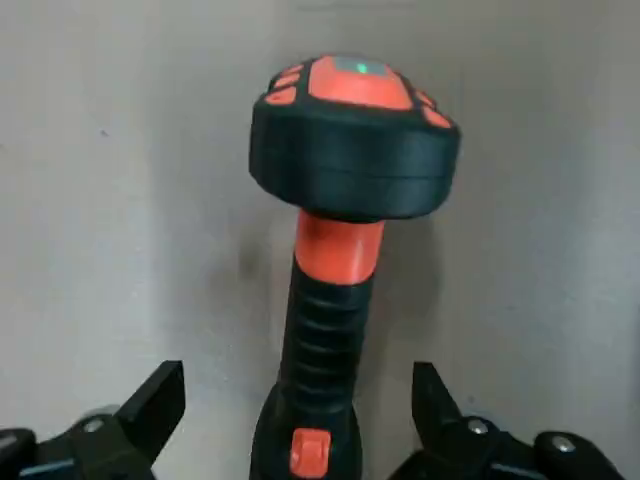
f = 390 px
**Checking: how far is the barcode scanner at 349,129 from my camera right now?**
Approximately 10.8 centimeters.

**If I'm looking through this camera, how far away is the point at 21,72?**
Approximately 19.1 centimeters.

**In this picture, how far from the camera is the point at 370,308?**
21.5 centimeters, roughly.

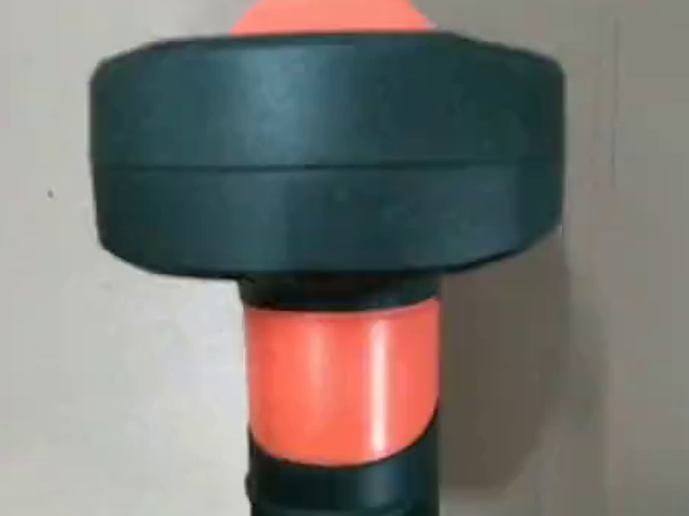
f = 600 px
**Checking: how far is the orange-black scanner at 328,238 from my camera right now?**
Approximately 7.3 centimeters.

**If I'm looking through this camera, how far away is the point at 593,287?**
Approximately 18.4 centimeters.

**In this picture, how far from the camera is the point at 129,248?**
8.1 centimeters, roughly.

